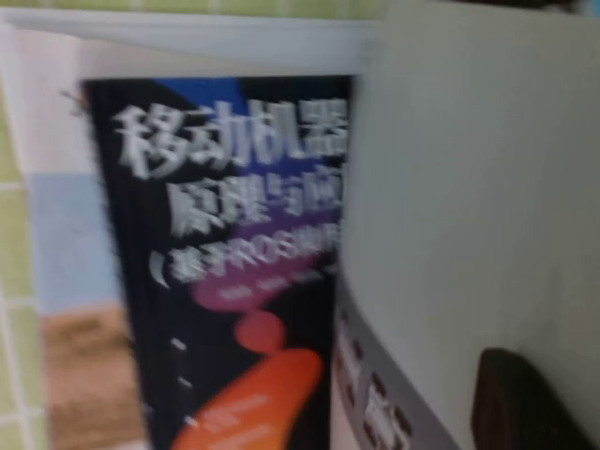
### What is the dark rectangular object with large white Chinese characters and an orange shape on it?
It is a book, seen from its front cover.

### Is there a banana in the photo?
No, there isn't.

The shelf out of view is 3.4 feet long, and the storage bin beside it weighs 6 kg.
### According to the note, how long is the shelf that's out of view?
The shelf is 3.4 feet long.

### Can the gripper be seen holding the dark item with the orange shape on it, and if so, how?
No, the photo doesn't clearly show the gripper holding it.

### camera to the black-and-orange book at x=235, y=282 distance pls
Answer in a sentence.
In camera coordinates, the black-and-orange book at x=235, y=282 has a depth of 10.5 in.

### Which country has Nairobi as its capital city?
Kenya

